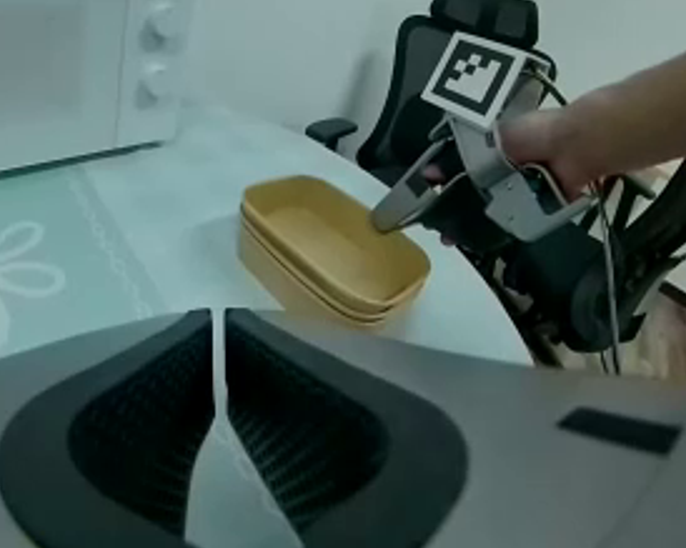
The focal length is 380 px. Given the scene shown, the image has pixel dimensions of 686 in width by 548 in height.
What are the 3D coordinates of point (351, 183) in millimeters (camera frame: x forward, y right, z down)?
(562, 16, -129)

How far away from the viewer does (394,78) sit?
121.4cm

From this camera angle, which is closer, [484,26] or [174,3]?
[174,3]

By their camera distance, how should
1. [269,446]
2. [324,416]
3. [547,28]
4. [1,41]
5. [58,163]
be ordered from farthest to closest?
[547,28] > [58,163] > [1,41] > [269,446] > [324,416]

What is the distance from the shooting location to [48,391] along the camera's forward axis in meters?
0.06

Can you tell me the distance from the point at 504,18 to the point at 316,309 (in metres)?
1.20

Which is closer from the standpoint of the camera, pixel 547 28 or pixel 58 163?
pixel 58 163

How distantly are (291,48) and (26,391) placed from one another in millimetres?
1139

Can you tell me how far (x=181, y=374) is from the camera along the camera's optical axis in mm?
96

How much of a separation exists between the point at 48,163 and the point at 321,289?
1.136 feet

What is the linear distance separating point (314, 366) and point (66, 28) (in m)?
0.38

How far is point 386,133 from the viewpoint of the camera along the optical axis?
4.196 feet

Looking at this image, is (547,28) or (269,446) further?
(547,28)

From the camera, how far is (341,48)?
45.57 inches

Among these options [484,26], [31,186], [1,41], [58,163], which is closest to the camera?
[1,41]

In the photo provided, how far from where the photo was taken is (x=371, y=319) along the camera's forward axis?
0.32 m

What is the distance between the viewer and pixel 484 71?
0.27 m

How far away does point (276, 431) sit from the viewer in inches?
4.01

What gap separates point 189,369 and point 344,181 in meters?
0.49

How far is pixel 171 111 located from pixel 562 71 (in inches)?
103.06

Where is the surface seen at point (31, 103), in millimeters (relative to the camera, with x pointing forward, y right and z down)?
(262, -305, -150)

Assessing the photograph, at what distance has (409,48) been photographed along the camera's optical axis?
1.16 m

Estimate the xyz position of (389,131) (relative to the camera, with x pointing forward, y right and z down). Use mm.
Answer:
(1273, 176, -471)
